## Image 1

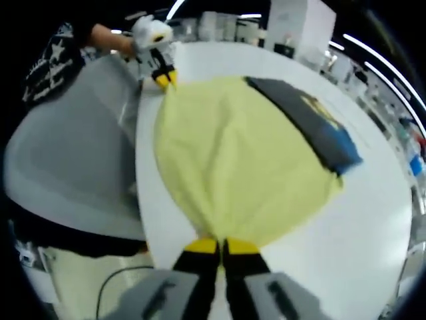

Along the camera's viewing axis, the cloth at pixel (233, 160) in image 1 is 162 mm out.
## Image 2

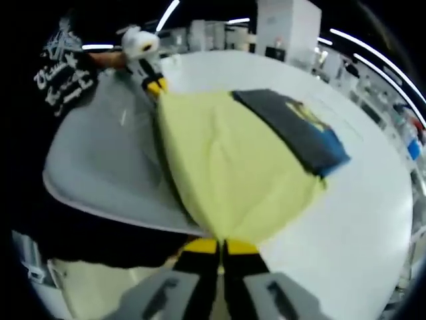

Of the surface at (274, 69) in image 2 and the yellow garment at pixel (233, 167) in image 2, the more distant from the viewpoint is the surface at (274, 69) in image 2.
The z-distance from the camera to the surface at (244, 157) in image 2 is 211 mm.
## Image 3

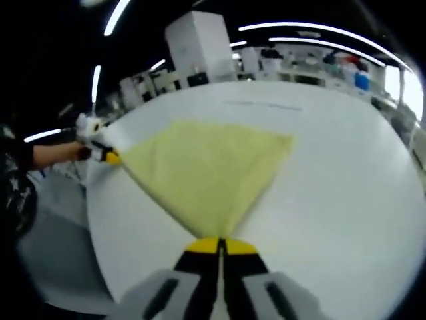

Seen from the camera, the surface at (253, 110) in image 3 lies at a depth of 376 mm.
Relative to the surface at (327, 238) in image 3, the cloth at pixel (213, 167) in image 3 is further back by 111 mm.
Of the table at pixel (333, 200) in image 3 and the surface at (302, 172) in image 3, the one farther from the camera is the surface at (302, 172) in image 3.
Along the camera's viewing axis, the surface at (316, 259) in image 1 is 103 mm out.
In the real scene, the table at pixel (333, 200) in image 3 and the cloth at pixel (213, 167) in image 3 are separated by 176 mm, point to point.
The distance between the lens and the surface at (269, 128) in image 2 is 261 mm.
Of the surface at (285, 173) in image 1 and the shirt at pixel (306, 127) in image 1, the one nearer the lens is the surface at (285, 173) in image 1.
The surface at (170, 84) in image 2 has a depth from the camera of 442 mm.
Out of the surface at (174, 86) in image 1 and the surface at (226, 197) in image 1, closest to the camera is the surface at (226, 197) in image 1.
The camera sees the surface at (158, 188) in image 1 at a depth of 140 mm.
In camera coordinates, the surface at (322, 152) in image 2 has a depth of 218 mm.
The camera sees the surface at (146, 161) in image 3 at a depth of 272 mm.
